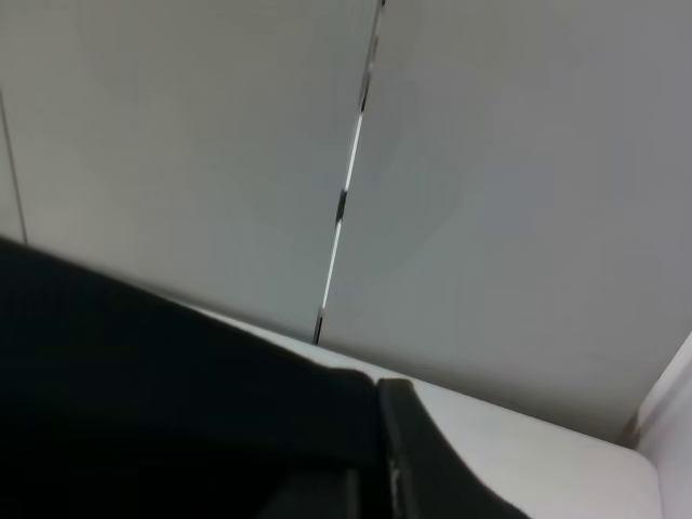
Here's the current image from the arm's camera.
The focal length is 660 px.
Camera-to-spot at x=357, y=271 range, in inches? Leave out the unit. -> 30.4
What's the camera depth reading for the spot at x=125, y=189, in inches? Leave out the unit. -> 30.8
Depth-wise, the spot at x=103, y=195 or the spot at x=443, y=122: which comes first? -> spot at x=443, y=122
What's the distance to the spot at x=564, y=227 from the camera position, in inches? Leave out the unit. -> 26.9
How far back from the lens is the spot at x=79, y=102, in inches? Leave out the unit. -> 28.8
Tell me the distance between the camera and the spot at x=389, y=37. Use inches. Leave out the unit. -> 24.0
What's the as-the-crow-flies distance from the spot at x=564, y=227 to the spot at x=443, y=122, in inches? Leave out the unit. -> 6.6
